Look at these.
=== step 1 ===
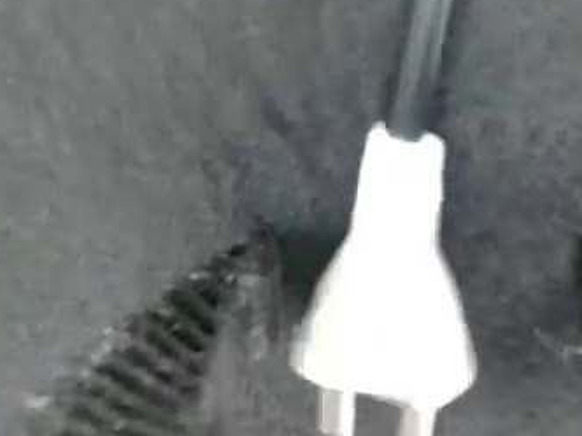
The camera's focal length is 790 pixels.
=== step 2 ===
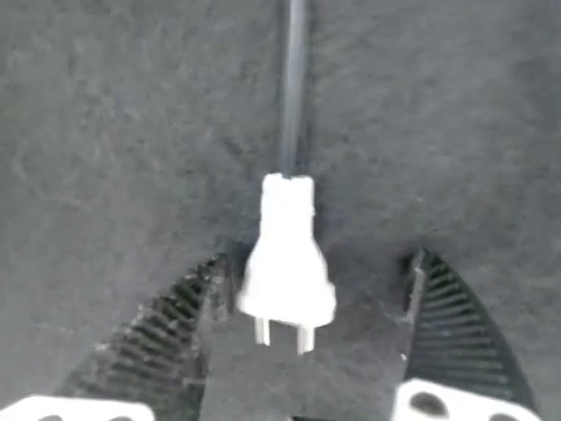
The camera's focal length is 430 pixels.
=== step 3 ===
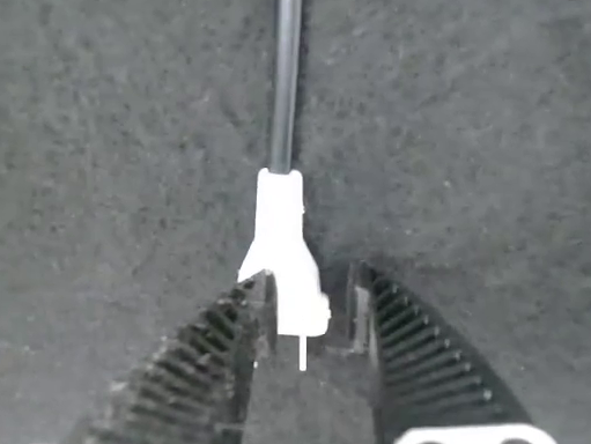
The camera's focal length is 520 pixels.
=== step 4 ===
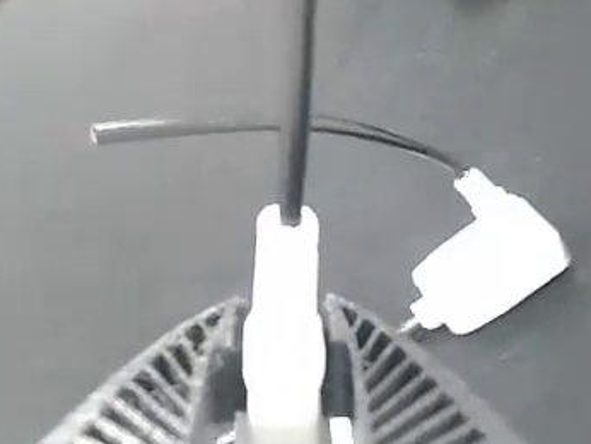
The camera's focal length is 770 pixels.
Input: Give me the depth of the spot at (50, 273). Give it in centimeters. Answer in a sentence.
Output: Along the camera's viewing axis, the spot at (50, 273) is 45.9 centimetres out.
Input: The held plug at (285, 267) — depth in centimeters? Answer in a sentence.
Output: The held plug at (285, 267) lies at roughly 12.1 centimetres from the camera.
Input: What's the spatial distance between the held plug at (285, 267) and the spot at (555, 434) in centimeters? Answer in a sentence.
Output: Going straight from the held plug at (285, 267) to the spot at (555, 434) covers 17.4 centimetres.
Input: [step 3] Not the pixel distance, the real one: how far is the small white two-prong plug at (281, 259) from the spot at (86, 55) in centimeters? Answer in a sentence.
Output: The distance separating the small white two-prong plug at (281, 259) and the spot at (86, 55) is roughly 6.4 centimetres.
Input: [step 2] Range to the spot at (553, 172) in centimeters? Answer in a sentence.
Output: The spot at (553, 172) sits 11.0 centimetres from the camera.
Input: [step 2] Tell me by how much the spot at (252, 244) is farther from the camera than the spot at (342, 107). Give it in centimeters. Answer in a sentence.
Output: Along the optical axis, the spot at (252, 244) is offset behind the spot at (342, 107) by 2.5 centimetres.
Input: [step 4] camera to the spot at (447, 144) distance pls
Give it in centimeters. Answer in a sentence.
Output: Relative to the camera, the spot at (447, 144) sits at a depth of 35.4 centimetres.
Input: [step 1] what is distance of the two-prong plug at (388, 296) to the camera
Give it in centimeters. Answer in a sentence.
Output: The range from the camera to the two-prong plug at (388, 296) is 11.7 centimetres.
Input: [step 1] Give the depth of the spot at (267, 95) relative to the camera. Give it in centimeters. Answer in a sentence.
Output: Along the camera's viewing axis, the spot at (267, 95) is 11.6 centimetres out.
